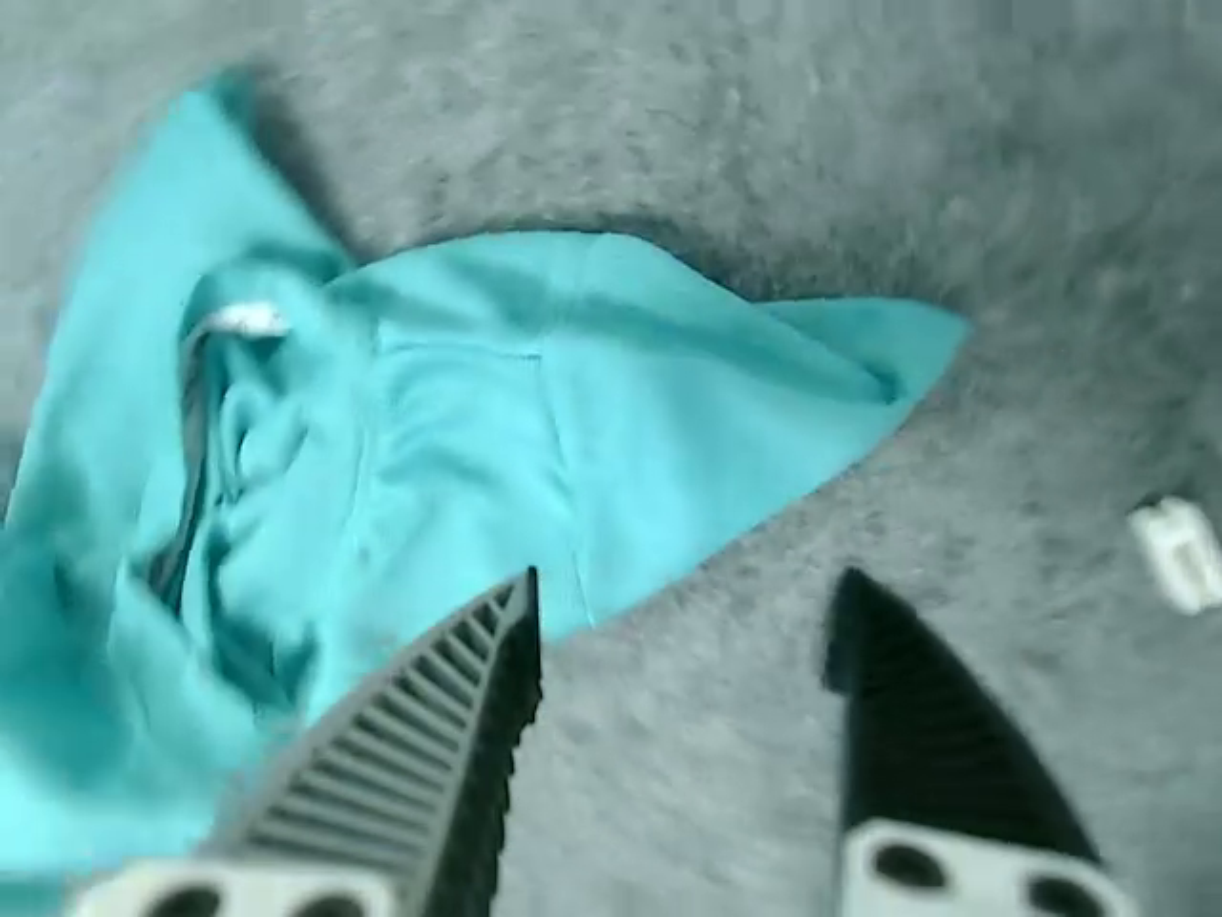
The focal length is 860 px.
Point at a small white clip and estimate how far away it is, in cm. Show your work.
Pixel: (1173, 530)
Endpoints: (1159, 501), (1209, 606)
Span in pixels = sqrt((1209 - 1159)**2 + (606 - 501)**2) = 116 px
Actual span ~ 2.3 cm
Distance from the camera = focal length * actual span / span in pixels = 860 * 2.3 / 116 = 17.1 cm
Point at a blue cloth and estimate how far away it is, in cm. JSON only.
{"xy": [294, 449], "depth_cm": 22.4}
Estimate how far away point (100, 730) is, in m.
0.246
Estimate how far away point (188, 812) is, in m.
0.244
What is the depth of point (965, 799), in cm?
8.2
